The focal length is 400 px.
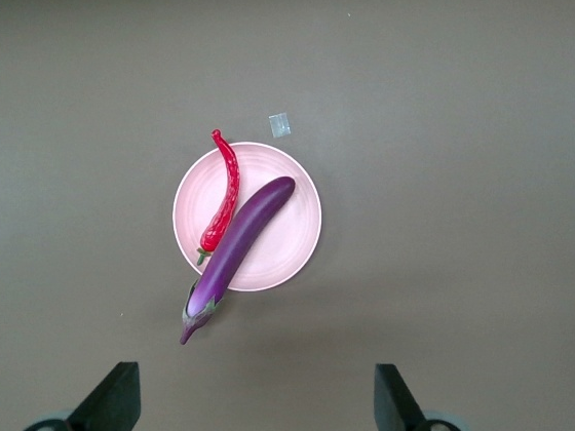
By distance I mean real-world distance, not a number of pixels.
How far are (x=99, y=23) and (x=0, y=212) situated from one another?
0.997ft

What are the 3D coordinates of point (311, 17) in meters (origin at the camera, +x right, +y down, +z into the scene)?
(0.032, -0.264, 0.535)

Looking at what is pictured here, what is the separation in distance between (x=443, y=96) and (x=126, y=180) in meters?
0.445

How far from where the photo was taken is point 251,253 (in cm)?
53.7

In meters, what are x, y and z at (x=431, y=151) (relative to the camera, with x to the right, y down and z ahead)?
(0.193, -0.086, 0.534)

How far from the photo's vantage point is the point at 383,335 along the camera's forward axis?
0.546 meters

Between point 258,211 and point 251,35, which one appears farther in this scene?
point 251,35

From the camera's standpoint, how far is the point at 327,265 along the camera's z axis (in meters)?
0.546

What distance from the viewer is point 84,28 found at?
548 millimetres

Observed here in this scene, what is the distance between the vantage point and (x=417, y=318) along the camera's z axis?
543 mm

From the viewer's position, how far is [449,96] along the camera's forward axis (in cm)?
53.0

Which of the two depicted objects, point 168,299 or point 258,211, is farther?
point 168,299

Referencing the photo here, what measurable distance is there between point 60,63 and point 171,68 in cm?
16.0

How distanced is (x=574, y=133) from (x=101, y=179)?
64.3cm

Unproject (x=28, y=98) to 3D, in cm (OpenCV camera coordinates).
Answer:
(-36.5, -16.6, 55.5)

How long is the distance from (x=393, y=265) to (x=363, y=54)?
28.5 centimetres

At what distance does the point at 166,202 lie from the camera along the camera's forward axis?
0.552 meters

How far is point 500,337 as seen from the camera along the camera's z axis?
0.539 meters

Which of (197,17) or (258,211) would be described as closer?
(258,211)

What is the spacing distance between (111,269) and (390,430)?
519 millimetres

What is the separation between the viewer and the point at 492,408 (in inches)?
21.36
